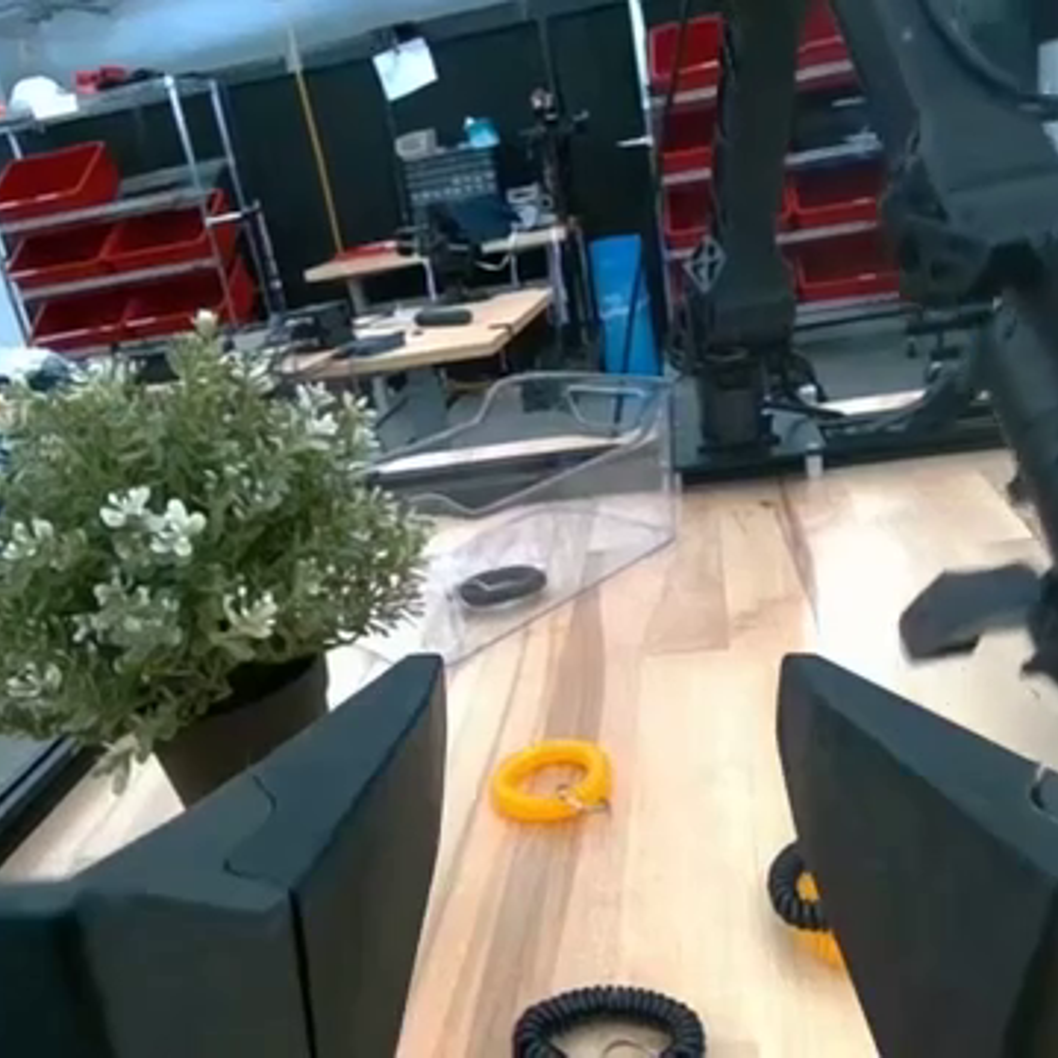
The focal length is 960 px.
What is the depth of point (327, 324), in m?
2.446
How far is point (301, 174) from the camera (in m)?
4.585
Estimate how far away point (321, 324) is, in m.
2.439
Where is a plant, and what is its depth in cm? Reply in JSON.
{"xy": [180, 545], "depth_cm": 31.6}
